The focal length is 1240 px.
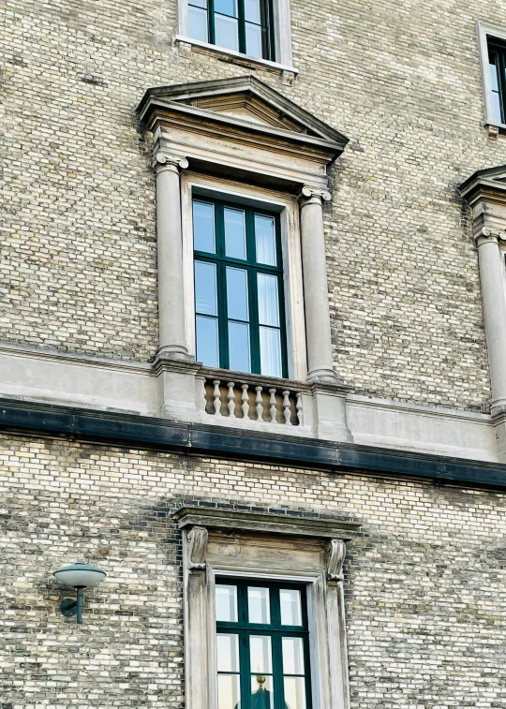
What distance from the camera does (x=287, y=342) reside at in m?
15.2

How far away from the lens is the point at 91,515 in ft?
42.1

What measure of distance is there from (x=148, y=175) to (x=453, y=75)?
18.0ft

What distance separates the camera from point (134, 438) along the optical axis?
1318 centimetres

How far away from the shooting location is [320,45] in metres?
17.0

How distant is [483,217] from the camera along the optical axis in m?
16.9

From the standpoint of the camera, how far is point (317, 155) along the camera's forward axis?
15945mm

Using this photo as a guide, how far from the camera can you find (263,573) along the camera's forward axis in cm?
1345

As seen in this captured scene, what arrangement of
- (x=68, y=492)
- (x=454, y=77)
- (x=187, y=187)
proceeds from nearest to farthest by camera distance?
(x=68, y=492), (x=187, y=187), (x=454, y=77)

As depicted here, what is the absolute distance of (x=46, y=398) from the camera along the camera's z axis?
1320cm

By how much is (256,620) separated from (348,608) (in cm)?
107

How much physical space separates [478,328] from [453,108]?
344 cm

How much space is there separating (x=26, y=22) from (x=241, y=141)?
297 centimetres

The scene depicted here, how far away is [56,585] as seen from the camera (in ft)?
40.4

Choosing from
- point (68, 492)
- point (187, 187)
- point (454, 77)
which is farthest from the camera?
point (454, 77)

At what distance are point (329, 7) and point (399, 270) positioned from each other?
4.04 meters

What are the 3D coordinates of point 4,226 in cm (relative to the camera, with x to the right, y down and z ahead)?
(-276, -143, 1377)

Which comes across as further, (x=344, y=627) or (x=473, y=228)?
(x=473, y=228)

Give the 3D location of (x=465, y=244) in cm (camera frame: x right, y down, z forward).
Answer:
(289, -149, 1689)

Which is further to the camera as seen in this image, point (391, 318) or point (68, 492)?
point (391, 318)

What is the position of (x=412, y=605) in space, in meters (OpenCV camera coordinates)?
(1.82, 2.87, 14.14)

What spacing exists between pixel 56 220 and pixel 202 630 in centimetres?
488

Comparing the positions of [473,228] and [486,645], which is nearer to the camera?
[486,645]
